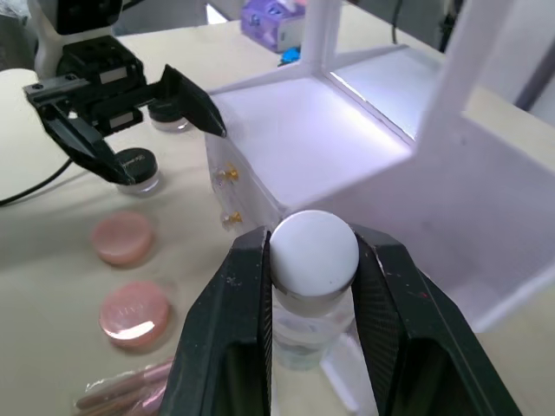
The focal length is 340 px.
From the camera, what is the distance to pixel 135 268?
12.71 inches

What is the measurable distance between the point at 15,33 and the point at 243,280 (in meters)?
0.285

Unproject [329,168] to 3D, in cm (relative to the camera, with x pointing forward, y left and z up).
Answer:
(25.4, -3.8, 2.7)

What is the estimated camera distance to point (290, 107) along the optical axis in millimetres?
310

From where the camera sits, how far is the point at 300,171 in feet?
0.824

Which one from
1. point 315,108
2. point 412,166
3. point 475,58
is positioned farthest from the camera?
point 315,108

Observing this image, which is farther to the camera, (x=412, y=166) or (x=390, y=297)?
(x=412, y=166)

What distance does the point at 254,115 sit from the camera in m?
0.296

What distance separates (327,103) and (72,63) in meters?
0.206

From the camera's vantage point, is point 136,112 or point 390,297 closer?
point 390,297

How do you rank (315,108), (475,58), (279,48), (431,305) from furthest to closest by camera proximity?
(279,48) > (315,108) > (475,58) > (431,305)

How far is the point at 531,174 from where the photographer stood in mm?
249

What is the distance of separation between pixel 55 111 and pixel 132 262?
0.517 ft

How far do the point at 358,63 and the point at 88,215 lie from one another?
0.334 metres

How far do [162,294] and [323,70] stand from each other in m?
0.269

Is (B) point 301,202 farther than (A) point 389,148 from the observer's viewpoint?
No

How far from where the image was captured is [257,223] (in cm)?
28.0

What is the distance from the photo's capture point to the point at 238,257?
0.078 meters

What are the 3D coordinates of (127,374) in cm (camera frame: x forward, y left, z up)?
(26.0, 11.6, -13.1)

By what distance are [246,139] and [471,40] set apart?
16.3cm

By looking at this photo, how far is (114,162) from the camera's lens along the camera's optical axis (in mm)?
217

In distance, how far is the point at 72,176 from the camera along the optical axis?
0.397 metres

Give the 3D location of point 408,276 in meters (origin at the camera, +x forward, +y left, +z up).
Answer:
(0.069, -0.027, -0.014)
